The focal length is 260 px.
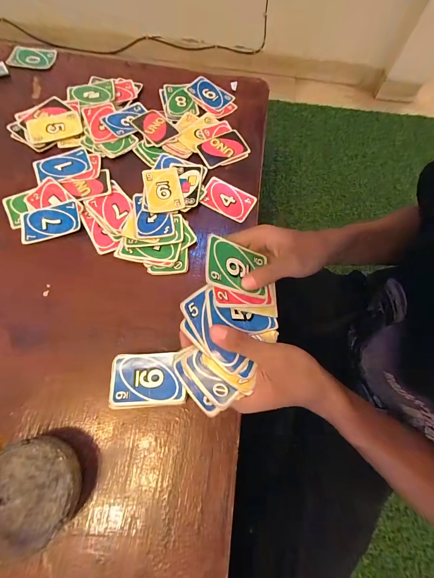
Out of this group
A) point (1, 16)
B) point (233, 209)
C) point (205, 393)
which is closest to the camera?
point (205, 393)

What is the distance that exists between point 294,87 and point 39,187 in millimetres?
1596

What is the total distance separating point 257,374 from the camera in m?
0.241

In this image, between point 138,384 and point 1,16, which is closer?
point 138,384

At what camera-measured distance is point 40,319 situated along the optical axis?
0.360 metres

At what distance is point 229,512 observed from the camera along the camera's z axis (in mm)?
295

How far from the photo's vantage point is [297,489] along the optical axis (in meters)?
0.460

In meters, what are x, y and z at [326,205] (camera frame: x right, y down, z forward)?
(0.331, -0.252, 0.772)

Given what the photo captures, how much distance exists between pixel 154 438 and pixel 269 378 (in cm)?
17.0

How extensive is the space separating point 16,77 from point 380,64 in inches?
68.11

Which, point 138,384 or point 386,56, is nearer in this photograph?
point 138,384

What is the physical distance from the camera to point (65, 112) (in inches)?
18.21

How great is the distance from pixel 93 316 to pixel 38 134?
319 mm

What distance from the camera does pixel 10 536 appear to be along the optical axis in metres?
0.281

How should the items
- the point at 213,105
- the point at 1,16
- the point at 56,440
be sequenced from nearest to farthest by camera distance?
the point at 56,440
the point at 213,105
the point at 1,16

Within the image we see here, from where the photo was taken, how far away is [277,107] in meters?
0.877

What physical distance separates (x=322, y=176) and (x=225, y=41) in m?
1.065

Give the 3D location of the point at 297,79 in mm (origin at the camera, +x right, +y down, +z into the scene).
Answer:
(450, -1165, 1413)

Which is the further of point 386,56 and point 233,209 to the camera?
point 386,56

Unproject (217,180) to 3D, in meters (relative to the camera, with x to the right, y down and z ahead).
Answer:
(0.003, -0.179, 0.429)

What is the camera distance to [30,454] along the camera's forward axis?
308 millimetres

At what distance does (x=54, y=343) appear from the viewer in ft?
1.180

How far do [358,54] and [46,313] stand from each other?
1.863m
